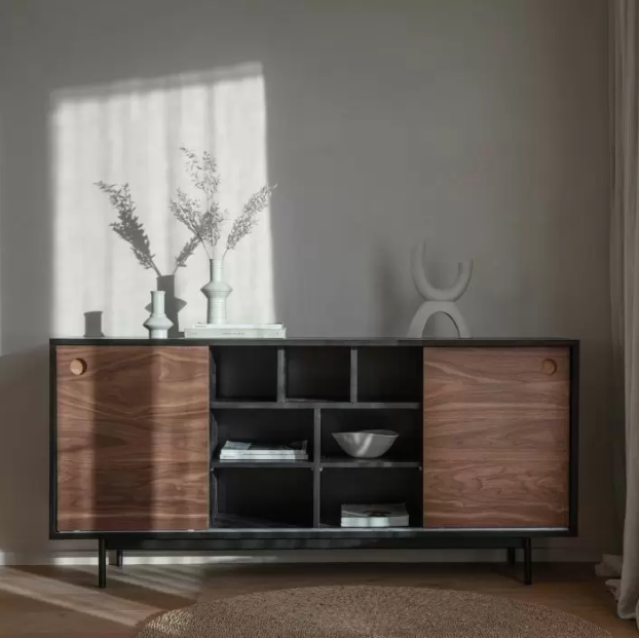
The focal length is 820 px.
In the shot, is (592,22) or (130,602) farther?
(592,22)

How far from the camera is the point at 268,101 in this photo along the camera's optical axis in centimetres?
303

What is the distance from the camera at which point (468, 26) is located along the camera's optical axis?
9.98 ft

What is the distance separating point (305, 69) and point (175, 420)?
4.50 ft

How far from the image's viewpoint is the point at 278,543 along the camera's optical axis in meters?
2.68

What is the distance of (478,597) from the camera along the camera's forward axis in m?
2.58

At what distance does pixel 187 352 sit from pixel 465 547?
115 cm

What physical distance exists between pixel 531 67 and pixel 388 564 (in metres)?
1.90

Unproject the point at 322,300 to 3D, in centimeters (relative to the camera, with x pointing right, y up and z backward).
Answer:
(1, 7, -304)

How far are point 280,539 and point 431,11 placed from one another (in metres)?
1.97

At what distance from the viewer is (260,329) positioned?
2.71 meters

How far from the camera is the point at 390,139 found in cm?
304

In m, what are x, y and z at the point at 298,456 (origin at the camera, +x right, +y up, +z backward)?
(-0.07, -0.45, -2.71)

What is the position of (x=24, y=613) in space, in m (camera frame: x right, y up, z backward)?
(-0.89, -0.89, -2.49)

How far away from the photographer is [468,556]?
9.89 ft

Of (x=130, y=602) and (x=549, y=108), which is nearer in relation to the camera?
(x=130, y=602)

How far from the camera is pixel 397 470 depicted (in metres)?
3.00

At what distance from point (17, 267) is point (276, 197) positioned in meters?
0.98

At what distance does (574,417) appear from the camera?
265cm

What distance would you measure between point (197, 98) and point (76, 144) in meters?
0.48
